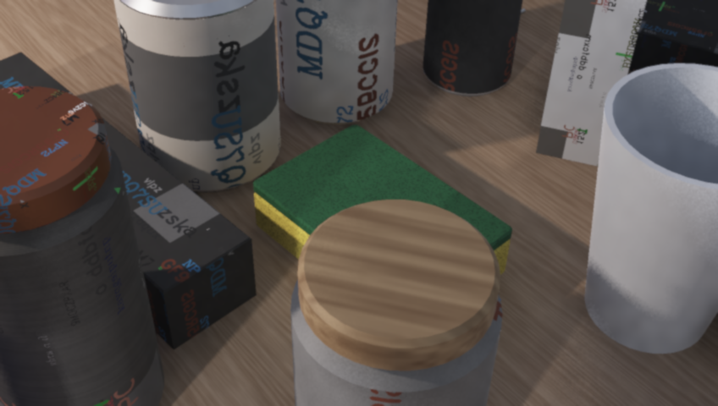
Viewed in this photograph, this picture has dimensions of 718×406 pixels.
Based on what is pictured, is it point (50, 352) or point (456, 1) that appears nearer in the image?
point (50, 352)

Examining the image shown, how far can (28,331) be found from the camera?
0.998 feet

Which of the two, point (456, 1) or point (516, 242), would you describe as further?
point (456, 1)

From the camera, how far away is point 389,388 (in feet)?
0.94

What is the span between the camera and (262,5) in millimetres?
423

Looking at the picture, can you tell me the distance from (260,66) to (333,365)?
0.19m

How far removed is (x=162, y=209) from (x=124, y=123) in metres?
0.12

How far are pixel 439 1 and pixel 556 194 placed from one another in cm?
12.4

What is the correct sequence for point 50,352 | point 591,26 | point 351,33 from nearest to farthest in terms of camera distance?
1. point 50,352
2. point 591,26
3. point 351,33

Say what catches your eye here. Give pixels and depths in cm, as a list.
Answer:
- cup (656, 210): 34.5 cm

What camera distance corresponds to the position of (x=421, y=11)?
2.009 feet

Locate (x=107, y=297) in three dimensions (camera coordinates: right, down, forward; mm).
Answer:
(-85, 32, 313)

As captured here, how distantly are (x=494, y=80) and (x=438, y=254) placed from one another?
0.837 feet

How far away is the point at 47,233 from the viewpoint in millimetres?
283

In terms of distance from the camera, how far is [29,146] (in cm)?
28.7

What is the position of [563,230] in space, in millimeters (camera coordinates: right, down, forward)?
(102, 14, 462)

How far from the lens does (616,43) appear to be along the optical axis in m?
0.45

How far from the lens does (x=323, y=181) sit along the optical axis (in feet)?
1.45
